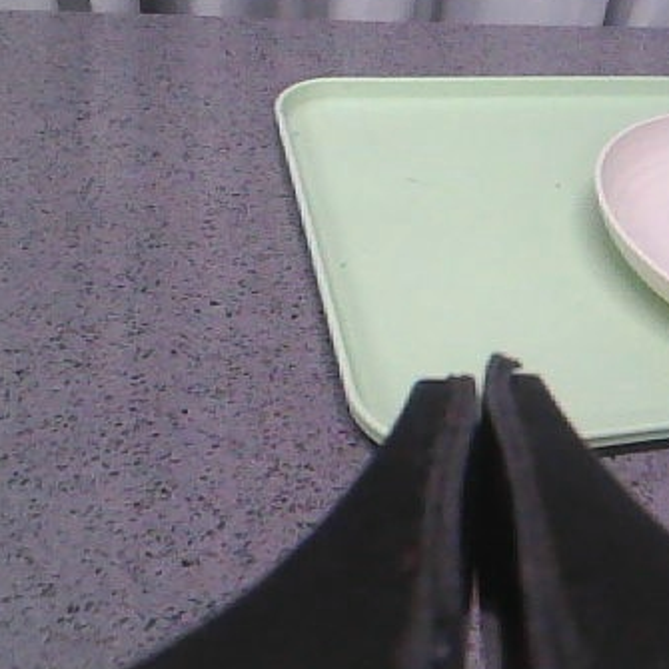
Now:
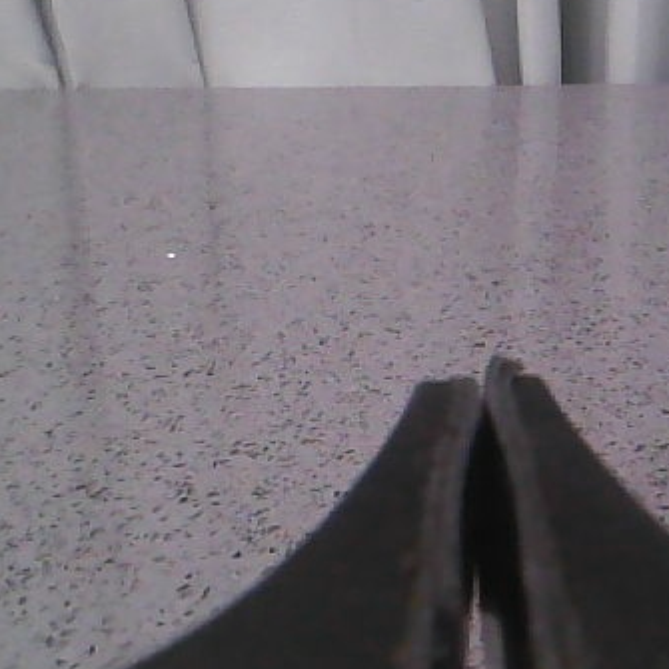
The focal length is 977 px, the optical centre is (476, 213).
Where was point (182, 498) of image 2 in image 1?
out of view
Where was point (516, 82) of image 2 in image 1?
[82, 5]
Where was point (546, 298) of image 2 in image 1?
[76, 391]
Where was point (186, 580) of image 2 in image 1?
out of view
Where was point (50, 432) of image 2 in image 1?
out of view
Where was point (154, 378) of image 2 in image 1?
out of view
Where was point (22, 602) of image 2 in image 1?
out of view
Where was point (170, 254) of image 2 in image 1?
out of view
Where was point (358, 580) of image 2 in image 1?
on the gripper
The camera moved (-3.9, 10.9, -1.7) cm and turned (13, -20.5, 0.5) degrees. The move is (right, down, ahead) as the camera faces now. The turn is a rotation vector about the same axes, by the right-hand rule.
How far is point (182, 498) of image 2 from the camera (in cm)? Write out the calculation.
Match in image 1: out of view, so can't triangulate
Depth by eye ≈ 25.7 cm
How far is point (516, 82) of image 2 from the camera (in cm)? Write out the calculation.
Match in image 1: (82, 5)
Lens distortion: small
Corrected for the turn = (82, 5) rotated by (-13, 20.5, -0.5) degrees = (456, 240)
Disparity in y = 240 − 82 = 158 px
Pixels from centre = 240 − 213 = 27 px
Depth = (focal length × move down − pixels from centre × move ahead) ÷ disparity = (977 × 10.9 − 27 × (-1.7)) ÷ 158 = (10649.3 − (-45.9)) ÷ 158 = 10695.2 ÷ 158 = 67.7 cm
